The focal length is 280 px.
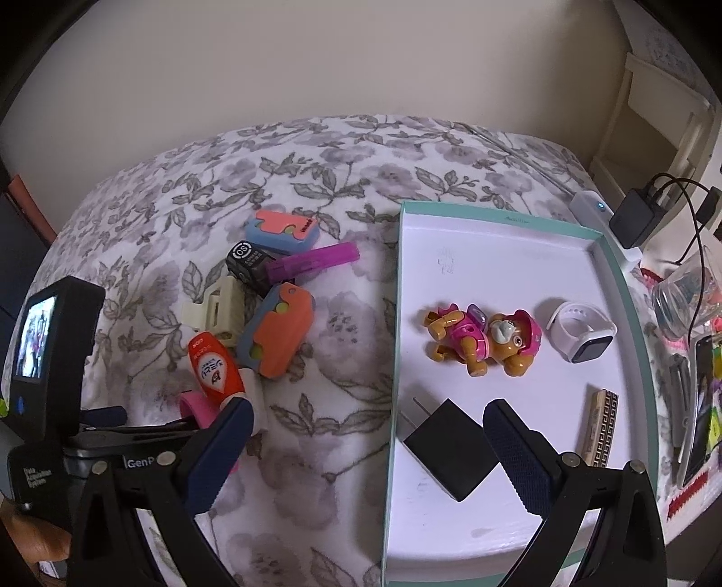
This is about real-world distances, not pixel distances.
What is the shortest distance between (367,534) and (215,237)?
31.5 cm

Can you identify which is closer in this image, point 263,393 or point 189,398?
point 189,398

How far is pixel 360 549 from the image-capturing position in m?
0.136

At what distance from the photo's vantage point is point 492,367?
187mm

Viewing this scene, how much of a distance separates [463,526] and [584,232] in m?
0.297

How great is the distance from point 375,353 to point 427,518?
12.3cm

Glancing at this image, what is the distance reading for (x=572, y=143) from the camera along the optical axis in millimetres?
359

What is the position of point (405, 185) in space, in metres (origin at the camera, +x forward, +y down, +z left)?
(0.287, -0.150, -0.045)

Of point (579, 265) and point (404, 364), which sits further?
point (579, 265)

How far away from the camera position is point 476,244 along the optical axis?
0.789ft

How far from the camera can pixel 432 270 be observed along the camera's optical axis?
0.750 feet

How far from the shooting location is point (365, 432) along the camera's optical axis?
0.175 metres

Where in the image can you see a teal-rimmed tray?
(625,289)

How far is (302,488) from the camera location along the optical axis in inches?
6.23

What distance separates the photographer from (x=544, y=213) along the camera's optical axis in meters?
0.266

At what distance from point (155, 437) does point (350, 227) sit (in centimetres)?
23.8

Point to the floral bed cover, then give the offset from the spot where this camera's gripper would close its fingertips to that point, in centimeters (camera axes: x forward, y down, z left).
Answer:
(293, 149), offset (21.4, -28.3, 10.6)

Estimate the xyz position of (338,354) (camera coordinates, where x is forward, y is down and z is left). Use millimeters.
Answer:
(202, 27, 20)

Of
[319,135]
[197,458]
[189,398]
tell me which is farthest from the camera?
[319,135]
